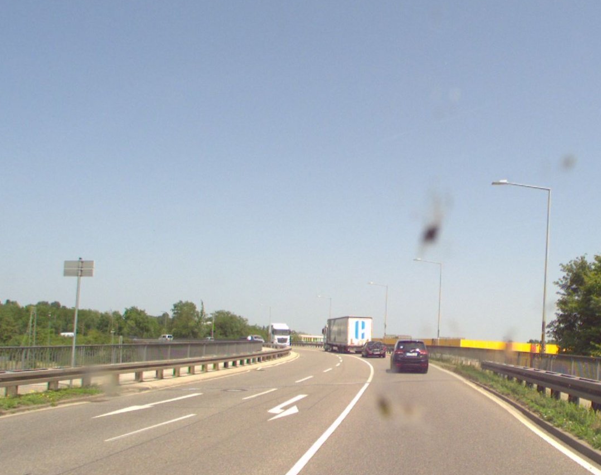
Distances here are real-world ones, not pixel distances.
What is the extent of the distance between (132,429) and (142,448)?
196 cm

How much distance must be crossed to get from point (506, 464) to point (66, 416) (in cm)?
903

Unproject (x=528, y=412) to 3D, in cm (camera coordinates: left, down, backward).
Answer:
(-447, 334, -965)

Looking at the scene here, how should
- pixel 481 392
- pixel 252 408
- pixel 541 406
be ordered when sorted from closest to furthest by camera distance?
pixel 541 406, pixel 252 408, pixel 481 392

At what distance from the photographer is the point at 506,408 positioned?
11.1 metres

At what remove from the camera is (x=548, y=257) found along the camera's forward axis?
23.1 m

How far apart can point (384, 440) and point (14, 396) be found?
9.24 meters

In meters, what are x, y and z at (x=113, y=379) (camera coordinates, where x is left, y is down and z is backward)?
(6.13, 4.78, -19.03)

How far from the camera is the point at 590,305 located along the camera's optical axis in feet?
67.6

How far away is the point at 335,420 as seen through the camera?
10222 mm

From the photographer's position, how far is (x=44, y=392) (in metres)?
14.2

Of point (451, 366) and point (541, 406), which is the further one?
point (451, 366)

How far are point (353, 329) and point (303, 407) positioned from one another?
4351 centimetres

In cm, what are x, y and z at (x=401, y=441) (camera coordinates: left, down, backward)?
(-154, 306, -779)

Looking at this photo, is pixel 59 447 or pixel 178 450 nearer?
pixel 178 450

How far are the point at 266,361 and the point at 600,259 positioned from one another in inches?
825

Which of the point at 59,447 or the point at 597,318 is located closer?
the point at 59,447

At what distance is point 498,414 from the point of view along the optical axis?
1020cm

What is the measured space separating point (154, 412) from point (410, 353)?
13.9 metres

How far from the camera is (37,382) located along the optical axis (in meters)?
13.5

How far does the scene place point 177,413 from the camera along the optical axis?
38.6 ft

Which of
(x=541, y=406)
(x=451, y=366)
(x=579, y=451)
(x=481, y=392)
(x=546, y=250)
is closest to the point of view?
(x=579, y=451)

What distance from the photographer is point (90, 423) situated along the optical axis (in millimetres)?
10353
